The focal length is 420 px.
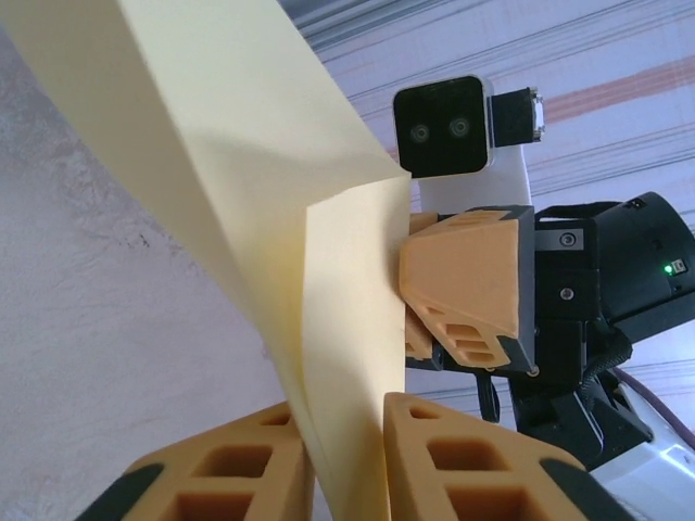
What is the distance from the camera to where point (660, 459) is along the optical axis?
25.1cm

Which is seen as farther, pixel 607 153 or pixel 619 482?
pixel 607 153

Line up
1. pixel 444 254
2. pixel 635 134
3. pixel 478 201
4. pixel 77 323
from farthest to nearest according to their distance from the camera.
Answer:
pixel 635 134, pixel 77 323, pixel 478 201, pixel 444 254

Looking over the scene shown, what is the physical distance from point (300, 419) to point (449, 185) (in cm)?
15.0

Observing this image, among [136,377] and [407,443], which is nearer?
[407,443]

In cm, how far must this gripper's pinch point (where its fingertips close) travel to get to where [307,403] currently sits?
2.4

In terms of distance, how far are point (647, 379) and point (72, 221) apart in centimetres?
69.9

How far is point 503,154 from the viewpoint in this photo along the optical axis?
0.186m

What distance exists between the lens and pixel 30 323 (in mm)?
248

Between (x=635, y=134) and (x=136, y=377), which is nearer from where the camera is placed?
(x=136, y=377)

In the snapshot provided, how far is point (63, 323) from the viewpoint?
0.267 m

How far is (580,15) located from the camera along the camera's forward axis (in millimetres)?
599

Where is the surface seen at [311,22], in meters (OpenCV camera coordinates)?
(-0.054, -0.400, 0.713)

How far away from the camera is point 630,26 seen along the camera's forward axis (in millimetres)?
582

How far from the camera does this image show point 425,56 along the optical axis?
0.666 m

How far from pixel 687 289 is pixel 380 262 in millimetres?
191

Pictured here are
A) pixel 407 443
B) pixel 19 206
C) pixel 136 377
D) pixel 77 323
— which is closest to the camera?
pixel 407 443

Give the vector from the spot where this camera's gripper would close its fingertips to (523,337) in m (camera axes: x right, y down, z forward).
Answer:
(0.050, -0.012, 0.025)

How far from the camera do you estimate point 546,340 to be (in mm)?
162

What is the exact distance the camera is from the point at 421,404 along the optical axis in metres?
0.083

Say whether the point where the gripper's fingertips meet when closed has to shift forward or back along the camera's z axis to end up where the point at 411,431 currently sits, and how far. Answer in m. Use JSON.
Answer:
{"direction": "back", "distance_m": 0.022}

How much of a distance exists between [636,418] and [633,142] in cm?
47.9

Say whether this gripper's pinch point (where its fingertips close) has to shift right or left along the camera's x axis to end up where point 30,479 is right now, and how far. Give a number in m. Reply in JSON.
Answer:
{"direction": "left", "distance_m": 0.173}

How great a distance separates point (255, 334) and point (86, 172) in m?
0.243

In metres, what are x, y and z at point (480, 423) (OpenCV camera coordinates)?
(0.024, 0.029, 0.074)

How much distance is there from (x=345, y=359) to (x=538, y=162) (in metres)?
0.640

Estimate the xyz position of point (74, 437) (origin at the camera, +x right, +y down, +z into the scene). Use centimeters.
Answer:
(-16.6, 11.1, 25.8)
